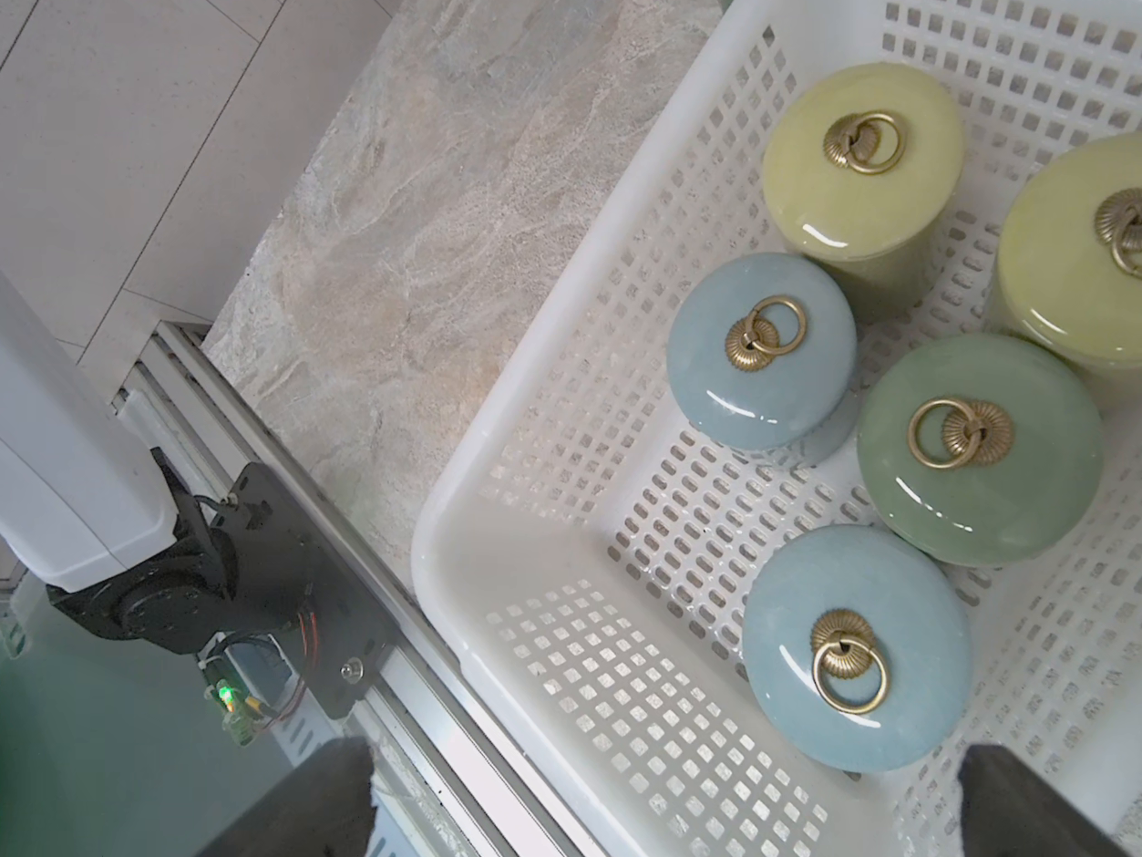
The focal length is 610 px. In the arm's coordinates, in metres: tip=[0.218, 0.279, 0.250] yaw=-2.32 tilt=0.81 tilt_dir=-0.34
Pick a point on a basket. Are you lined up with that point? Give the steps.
Basket: pixel (600, 531)
Where the gripper would land if lowered straight down: (816, 666)
Gap right in the image ≈ -0.142 m
Gap up in the image ≈ 0.056 m
Image right, in the arm's axes = (cos(yaw), sin(yaw)) = (cos(-2.32), sin(-2.32)) = (-0.681, -0.732)
Image up, in the arm's axes = (-sin(yaw), cos(yaw)) = (0.732, -0.681)
Move = gap right × image right + gap up × image up = -0.142 × (-0.681, -0.732) + 0.056 × (0.732, -0.681) = (0.138, 0.066) m
New position = tip + move = (0.218, 0.279) + (0.138, 0.066) = (0.356, 0.345) m
Length of the move = √(0.138² + 0.066²) = 0.153 m
Lined up (within 0.02 m)? 0.153 ≥ 0.02, so no
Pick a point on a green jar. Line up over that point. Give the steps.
Green jar: pixel (976, 421)
Where the gripper would land if lowered straight down: (816, 666)
Gap right in the image ≈ 0.060 m
Gap up in the image ≈ 0.078 m
Image right, in the arm's axes = (cos(yaw), sin(yaw)) = (cos(-2.32), sin(-2.32)) = (-0.681, -0.732)
Image up, in the arm's axes = (-sin(yaw), cos(yaw)) = (0.732, -0.681)
Move = gap right × image right + gap up × image up = 0.060 × (-0.681, -0.732) + 0.078 × (0.732, -0.681) = (0.016, -0.097) m
New position = tip + move = (0.218, 0.279) + (0.016, -0.097) = (0.234, 0.182) m
Length of the move = √(0.016² + (-0.097)²) = 0.098 m
Lined up before the move (within 0.02 m)? 0.098 ≥ 0.02, so no
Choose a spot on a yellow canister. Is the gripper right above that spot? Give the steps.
Yellow canister: pixel (861, 163)
Where the gripper would land if lowered straight down: (816, 666)
Gap right in the image ≈ 0.030 m
Gap up in the image ≈ 0.179 m
Image right, in the arm's axes = (cos(yaw), sin(yaw)) = (cos(-2.32), sin(-2.32)) = (-0.681, -0.732)
Image up, in the arm's axes = (-sin(yaw), cos(yaw)) = (0.732, -0.681)
Move = gap right × image right + gap up × image up = 0.030 × (-0.681, -0.732) + 0.179 × (0.732, -0.681) = (0.111, -0.144) m
New position = tip + move = (0.218, 0.279) + (0.111, -0.144) = (0.329, 0.135) m
Length of the move = √(0.111² + (-0.144)²) = 0.182 m
Lined up (within 0.02 m)? 0.182 ≥ 0.02, so no
